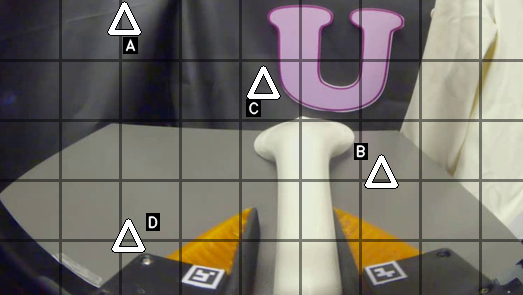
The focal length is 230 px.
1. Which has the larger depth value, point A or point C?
point C
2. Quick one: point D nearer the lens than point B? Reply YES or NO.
YES
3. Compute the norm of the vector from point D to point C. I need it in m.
0.525 metres
